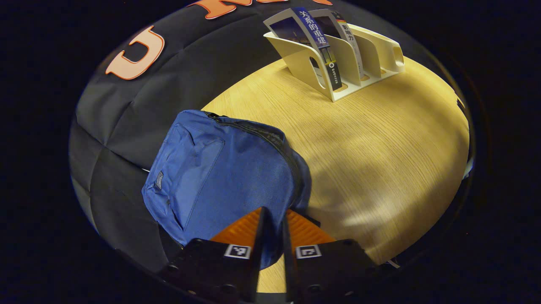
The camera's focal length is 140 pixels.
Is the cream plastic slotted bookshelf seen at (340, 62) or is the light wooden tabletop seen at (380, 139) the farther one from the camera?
The cream plastic slotted bookshelf
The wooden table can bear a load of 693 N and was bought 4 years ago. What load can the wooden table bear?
693 N
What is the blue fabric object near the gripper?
It is a blue backpack.
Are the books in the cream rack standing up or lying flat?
Standing up
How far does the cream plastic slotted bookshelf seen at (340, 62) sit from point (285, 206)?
Roughly 12.8 inches
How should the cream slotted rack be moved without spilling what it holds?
Grip it firmly near the base and keep it level while moving it slowly.
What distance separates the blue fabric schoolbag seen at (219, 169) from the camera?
Roughly 7.8 inches
